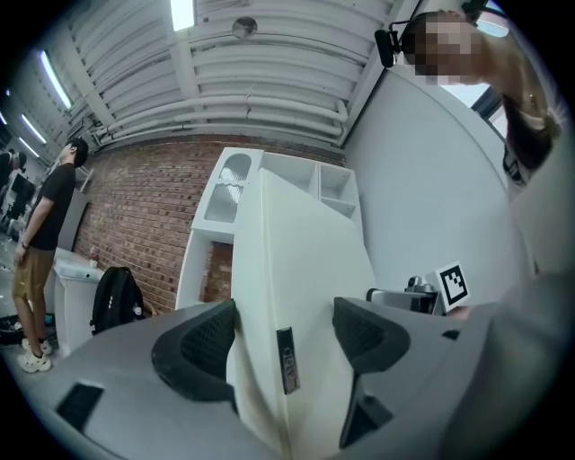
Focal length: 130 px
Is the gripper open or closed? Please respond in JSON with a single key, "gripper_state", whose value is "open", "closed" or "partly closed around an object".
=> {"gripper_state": "partly closed around an object"}
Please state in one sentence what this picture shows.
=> The picture shows a fisheye view of a gripper with dark finger pads on either side of a large white panel, in an indoor room with a brick wall and a white shelving unit.
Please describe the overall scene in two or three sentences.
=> The scene is an indoor space with a white ribbed ceiling, exposed pipes and a brick wall, seen through a wide-angle lens. In the foreground, a gripper is positioned around a white panel, behind which stands a white unit with open compartments. A person in a dark shirt and tan shorts stands on the left near a black backpack, and another person with a blurred face and a head-mounted device appears at the upper right.
The board located at (296, 296): less than 2.5 in from camera? (yes/no)
=> no
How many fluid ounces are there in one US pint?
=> 16 fluid ounces
